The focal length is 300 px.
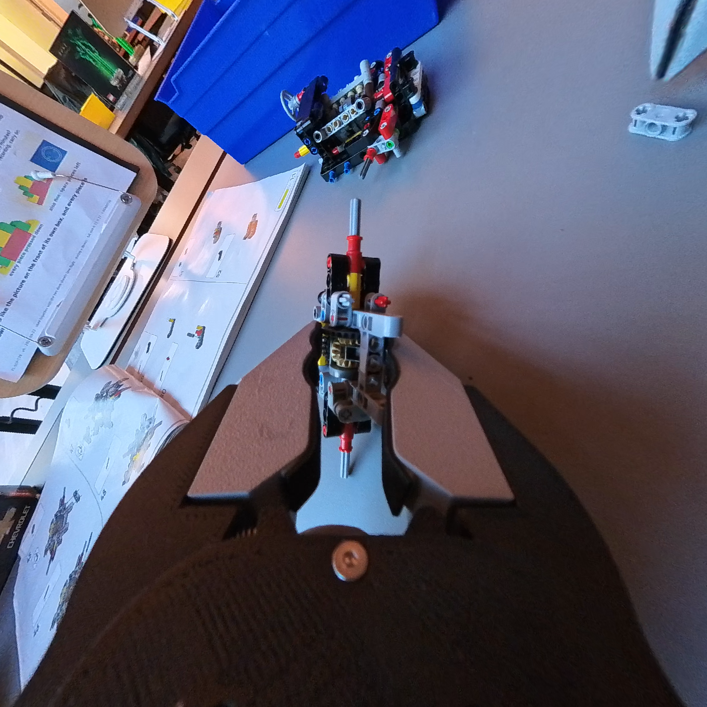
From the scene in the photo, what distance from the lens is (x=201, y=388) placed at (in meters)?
0.255

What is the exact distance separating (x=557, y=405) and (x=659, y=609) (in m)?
0.064

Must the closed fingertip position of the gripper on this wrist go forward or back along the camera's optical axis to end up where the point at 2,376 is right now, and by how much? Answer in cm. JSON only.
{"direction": "forward", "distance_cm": 16.8}

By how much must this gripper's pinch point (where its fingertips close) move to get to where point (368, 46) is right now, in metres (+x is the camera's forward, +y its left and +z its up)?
(0.117, -0.014, 0.263)

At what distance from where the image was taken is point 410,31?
25.9 centimetres

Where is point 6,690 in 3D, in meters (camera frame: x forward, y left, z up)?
(0.267, 0.312, -0.304)

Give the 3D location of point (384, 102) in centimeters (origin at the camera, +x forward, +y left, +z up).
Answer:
(21.8, -2.3, 18.5)

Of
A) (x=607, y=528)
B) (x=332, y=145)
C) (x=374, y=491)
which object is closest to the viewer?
(x=607, y=528)

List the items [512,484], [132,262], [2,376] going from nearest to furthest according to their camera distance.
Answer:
[512,484]
[2,376]
[132,262]

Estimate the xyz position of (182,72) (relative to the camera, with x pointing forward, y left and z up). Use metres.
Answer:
(0.292, 0.168, 0.277)

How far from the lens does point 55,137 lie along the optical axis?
0.349 metres

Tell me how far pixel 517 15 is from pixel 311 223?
200 mm

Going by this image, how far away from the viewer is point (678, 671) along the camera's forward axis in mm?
82

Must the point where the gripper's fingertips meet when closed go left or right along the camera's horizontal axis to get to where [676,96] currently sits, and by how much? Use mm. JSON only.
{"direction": "right", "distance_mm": 145}

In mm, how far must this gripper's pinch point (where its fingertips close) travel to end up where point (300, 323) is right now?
81

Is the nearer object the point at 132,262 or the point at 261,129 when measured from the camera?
the point at 261,129

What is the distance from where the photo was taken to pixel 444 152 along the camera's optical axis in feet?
0.656

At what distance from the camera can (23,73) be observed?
14.716ft

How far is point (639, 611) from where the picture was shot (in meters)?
0.090

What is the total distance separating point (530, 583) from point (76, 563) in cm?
38.7

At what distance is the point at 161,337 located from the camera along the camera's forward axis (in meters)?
0.334

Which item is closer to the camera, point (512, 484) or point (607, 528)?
point (512, 484)

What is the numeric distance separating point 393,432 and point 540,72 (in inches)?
9.39

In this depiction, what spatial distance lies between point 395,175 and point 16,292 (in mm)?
423

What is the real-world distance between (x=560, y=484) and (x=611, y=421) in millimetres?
64

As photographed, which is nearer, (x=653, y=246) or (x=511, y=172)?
(x=653, y=246)

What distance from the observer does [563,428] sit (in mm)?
115
